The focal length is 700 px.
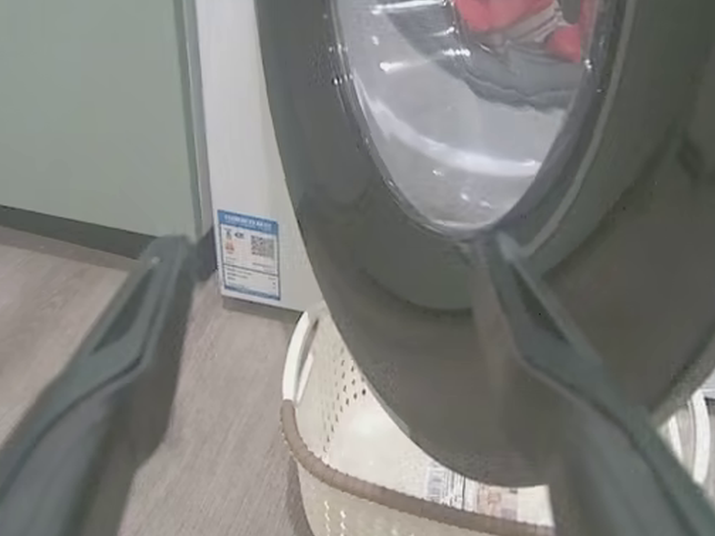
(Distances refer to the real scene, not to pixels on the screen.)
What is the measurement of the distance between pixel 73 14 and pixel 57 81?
0.082 m

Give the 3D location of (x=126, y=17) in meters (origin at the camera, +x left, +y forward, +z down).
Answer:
(0.221, 0.651, -0.241)

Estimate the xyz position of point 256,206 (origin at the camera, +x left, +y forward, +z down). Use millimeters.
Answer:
(107, 735, -67)

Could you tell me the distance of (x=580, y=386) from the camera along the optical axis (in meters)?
0.075

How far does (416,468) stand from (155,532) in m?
0.246

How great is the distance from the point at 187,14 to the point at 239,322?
36.6 centimetres

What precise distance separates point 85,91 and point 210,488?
422mm

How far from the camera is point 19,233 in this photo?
0.971 m

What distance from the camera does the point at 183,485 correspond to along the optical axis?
2.201 ft

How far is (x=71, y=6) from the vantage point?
2.161 ft

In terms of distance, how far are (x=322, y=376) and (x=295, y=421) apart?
13.0cm

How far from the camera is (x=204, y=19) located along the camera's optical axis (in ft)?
2.026

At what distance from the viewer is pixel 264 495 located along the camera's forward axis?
26.14 inches

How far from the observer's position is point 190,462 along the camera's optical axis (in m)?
0.691

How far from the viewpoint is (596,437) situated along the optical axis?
0.223 feet

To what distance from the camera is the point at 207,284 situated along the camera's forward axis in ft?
2.914

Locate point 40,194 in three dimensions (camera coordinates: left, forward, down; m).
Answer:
(0.380, 0.826, -0.088)
